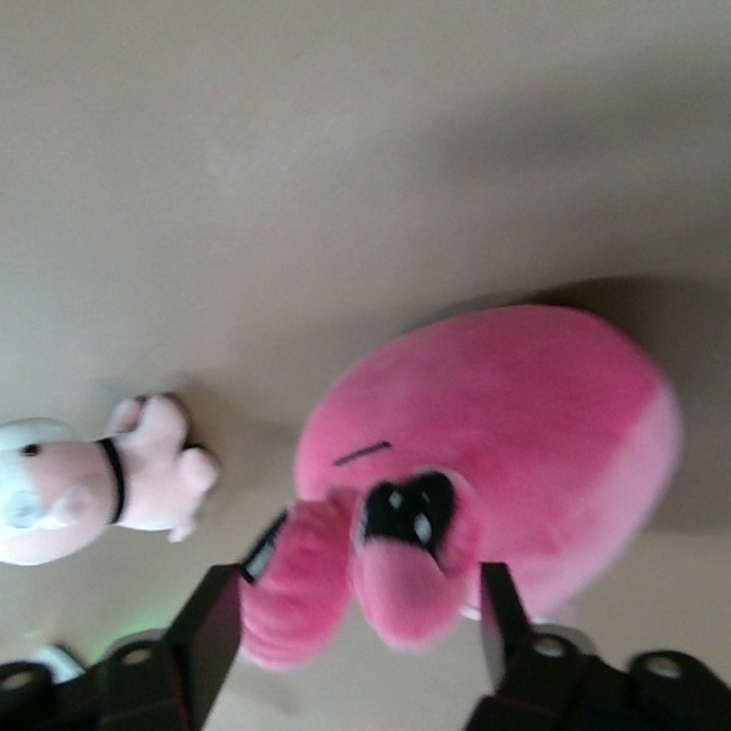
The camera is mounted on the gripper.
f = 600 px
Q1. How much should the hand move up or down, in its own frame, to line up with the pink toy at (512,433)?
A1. Up: 3.3 cm.

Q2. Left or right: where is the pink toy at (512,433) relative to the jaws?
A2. Right.

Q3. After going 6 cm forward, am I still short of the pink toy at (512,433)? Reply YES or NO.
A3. NO.

